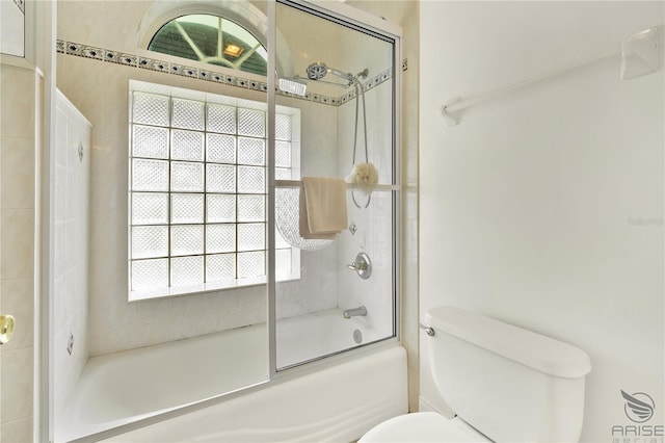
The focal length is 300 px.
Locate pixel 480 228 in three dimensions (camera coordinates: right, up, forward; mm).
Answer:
(598, -27, 1193)

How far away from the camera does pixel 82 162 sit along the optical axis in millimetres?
1468

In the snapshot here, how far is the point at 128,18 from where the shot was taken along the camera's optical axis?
1.67 metres

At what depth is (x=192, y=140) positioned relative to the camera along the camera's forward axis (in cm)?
193

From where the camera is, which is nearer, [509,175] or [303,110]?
[509,175]

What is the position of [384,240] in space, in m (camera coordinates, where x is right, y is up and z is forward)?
(0.28, -0.10, 1.59)

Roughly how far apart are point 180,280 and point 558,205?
2042mm

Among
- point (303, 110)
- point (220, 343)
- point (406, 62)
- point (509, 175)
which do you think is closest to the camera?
point (509, 175)

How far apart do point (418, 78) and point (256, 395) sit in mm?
1641

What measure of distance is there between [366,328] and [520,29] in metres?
1.42

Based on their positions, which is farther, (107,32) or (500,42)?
(107,32)

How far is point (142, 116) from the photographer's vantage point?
5.78 feet

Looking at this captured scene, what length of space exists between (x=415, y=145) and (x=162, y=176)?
5.04ft

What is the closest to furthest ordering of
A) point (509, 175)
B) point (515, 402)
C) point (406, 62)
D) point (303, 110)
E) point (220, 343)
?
1. point (515, 402)
2. point (509, 175)
3. point (303, 110)
4. point (406, 62)
5. point (220, 343)

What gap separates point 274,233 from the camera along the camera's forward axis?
1.29 m

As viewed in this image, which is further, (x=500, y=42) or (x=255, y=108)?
(x=255, y=108)

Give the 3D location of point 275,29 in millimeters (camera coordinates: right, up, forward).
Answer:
(-241, 817, 1259)

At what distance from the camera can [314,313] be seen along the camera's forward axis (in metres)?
1.40

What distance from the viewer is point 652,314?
2.48ft

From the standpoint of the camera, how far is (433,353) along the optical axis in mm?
1131

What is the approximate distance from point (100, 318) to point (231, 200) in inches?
39.2

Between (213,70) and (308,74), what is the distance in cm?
92

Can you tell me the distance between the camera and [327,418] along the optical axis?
51.4 inches
